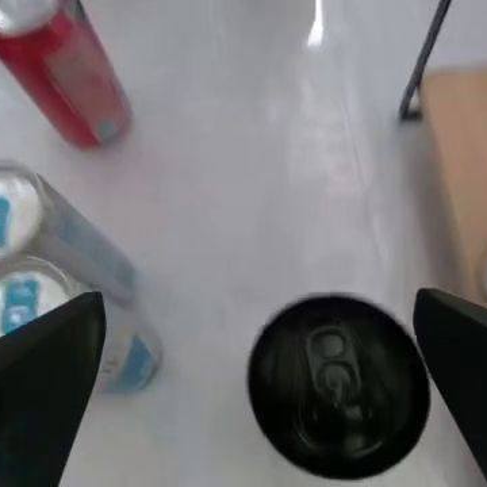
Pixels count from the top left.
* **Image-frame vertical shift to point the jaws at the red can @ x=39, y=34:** Up.
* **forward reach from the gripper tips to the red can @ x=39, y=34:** 18.3 cm.
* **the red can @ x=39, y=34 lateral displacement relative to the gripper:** Left by 11.4 cm.
